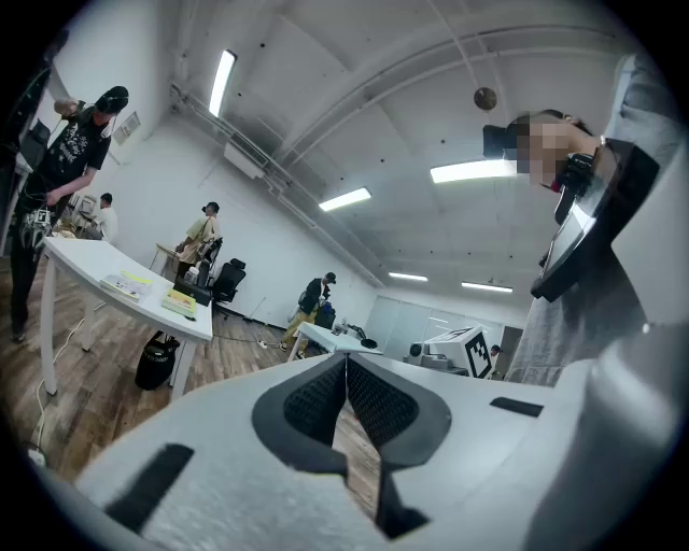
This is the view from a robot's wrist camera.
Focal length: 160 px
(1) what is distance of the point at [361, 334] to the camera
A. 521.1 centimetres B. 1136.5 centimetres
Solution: A
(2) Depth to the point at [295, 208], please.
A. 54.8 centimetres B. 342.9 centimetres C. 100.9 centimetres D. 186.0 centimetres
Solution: B
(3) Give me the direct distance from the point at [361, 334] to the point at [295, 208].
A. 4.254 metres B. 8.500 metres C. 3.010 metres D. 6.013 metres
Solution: A
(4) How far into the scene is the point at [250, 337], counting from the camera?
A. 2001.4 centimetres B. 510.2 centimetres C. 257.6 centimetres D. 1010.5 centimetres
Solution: C
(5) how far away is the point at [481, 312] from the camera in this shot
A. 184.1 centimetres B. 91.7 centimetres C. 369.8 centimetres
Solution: C
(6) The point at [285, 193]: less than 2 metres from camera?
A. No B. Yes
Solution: A
